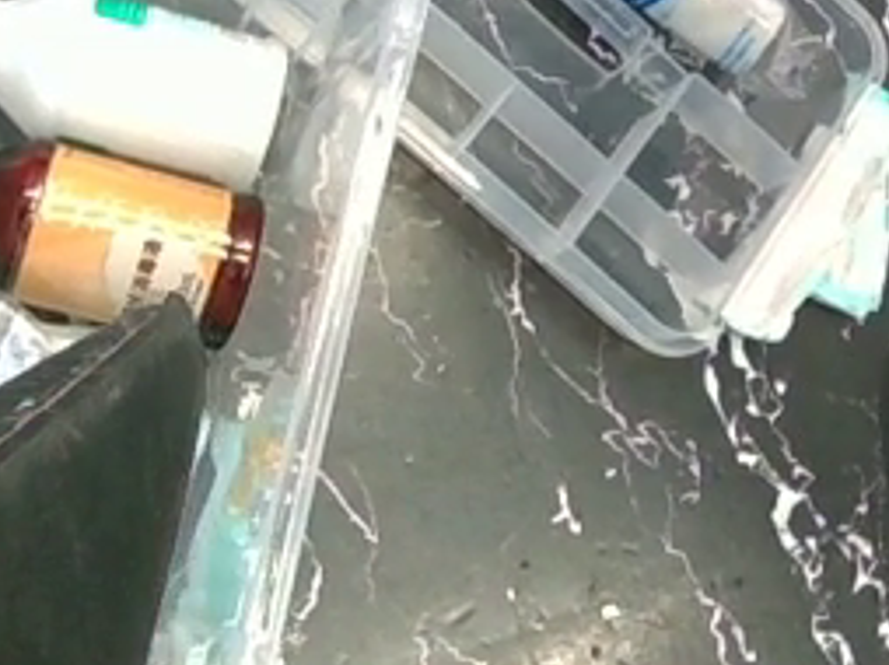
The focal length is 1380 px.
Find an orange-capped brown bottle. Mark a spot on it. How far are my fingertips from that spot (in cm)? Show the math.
Where the fingertips would meet: pixel (531, 341), depth ~ 14.9 cm
Orange-capped brown bottle: pixel (89, 236), depth ~ 35.5 cm
Ahead = object depth - fingertip depth = 35.5 - 14.9 = 20.6 cm
Right of the fingertips ~ -11.7 cm
Down from the fingertips ~ -0.1 cm
Total distance = sqrt(ahead**2 + right**2 + down**2) = sqrt(20.6**2 + (-11.7)**2 + (-0.1)**2) = 23.7 cm
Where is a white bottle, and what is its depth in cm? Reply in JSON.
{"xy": [166, 89], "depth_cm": 37.4}
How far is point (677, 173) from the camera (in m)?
0.479
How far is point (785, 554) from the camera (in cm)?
46.1
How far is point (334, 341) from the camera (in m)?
0.300
